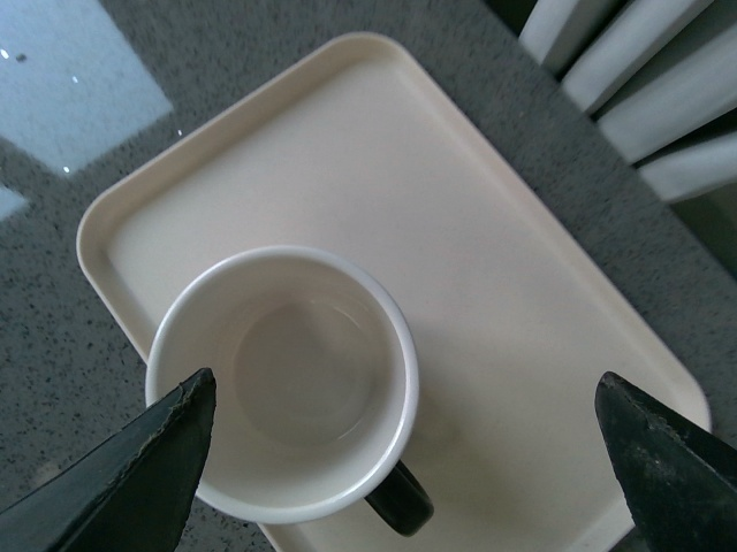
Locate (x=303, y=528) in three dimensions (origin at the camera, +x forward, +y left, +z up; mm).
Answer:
(230, 33, -125)

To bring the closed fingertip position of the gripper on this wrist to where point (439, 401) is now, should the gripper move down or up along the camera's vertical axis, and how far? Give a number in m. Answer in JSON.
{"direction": "down", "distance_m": 0.042}

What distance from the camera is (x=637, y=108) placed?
25.4 centimetres

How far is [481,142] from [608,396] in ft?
0.666

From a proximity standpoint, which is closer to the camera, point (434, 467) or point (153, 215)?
point (434, 467)

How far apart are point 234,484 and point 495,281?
17.1cm

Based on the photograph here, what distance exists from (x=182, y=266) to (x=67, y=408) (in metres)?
0.094

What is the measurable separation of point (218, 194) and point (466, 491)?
212mm

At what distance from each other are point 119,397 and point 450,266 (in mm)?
193

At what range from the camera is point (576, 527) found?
0.236 meters

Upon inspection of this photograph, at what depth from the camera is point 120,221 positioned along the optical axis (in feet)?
0.839

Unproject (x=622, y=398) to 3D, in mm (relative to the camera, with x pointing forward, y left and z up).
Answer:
(91, -51, -23)

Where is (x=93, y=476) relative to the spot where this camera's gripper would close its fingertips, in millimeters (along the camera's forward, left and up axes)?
(-34, 48, -6)

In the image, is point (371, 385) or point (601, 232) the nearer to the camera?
point (371, 385)

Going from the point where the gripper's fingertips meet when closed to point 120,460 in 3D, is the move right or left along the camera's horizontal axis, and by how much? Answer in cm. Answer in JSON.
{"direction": "left", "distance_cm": 4.6}

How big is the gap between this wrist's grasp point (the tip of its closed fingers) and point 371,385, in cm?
14.9

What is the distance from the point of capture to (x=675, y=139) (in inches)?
9.74

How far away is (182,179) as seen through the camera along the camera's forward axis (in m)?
0.264

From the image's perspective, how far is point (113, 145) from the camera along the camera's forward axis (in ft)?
0.880

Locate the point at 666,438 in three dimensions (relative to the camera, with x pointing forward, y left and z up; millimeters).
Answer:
(79, -51, -27)

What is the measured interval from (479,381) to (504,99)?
0.572 ft

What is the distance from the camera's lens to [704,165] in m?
0.237

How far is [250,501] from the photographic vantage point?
0.154 meters

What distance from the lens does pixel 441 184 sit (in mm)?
271
